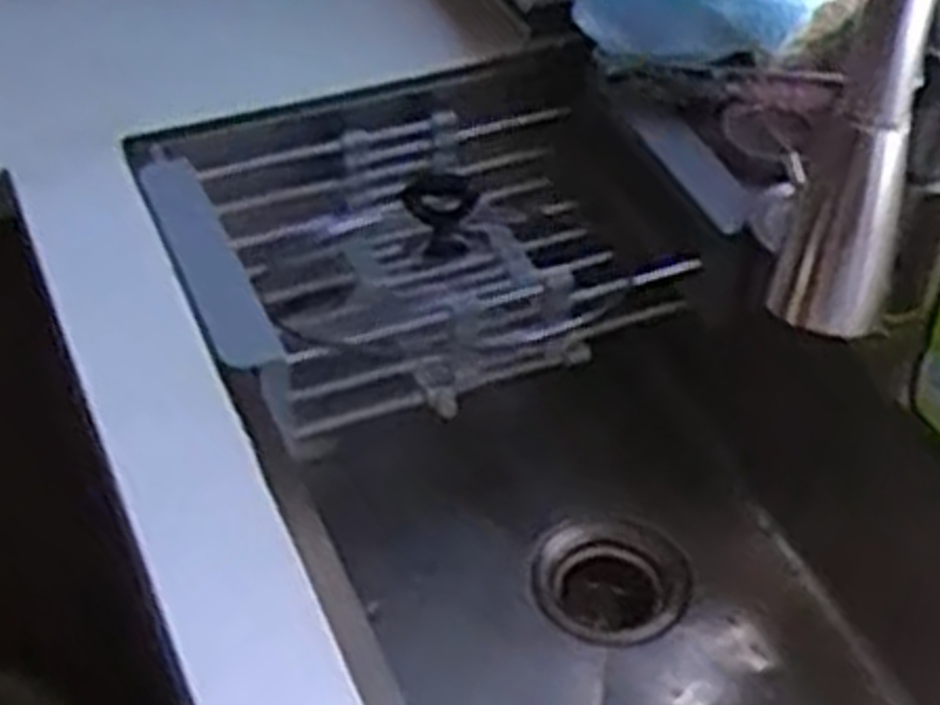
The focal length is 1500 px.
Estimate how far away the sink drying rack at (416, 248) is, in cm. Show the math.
Endpoints: (195, 314), (658, 185)
Real size ~ 34.7 cm
Apparent size = sqrt((658 - 195)**2 + (314 - 185)**2) = 481 px
Depth = focal length * real size / apparent size = 1500 * 34.7 / 481 = 108.2 cm
